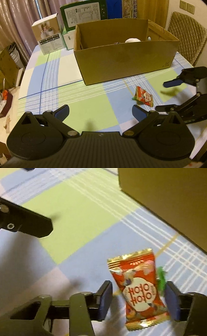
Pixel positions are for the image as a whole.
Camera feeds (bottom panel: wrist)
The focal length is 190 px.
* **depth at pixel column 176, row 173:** 6.5 in
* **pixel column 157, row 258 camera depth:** 8.1 in
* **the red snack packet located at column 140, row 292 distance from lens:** 6.2 in
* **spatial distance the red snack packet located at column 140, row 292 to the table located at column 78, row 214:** 6.0 in
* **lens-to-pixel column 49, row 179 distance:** 13.1 in
